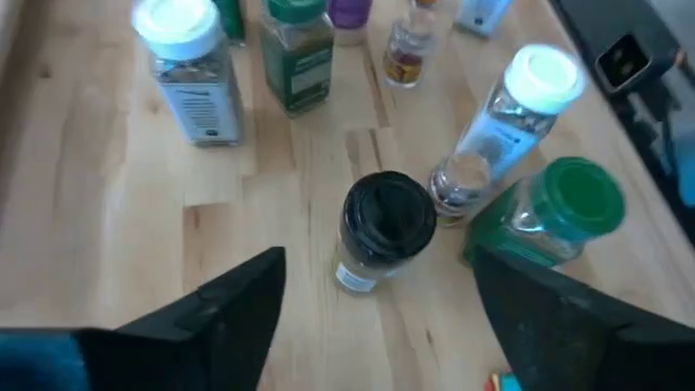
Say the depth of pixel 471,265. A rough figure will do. 259mm.
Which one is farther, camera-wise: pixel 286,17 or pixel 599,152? Pixel 599,152.
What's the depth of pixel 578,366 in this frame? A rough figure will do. 67mm.
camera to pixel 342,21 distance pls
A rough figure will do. 322mm.
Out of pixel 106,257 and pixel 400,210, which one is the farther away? Pixel 106,257.
